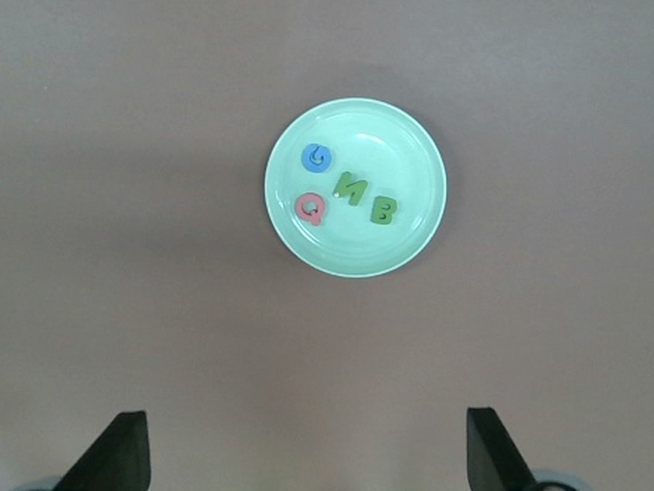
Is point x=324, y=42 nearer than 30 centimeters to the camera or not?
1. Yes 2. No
2
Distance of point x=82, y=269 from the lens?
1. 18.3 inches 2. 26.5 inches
2
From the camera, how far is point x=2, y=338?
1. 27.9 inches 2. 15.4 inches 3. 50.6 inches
1
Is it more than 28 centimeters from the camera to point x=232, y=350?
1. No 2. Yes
2
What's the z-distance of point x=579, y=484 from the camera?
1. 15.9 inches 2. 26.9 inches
2
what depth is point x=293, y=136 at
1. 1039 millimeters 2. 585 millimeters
2
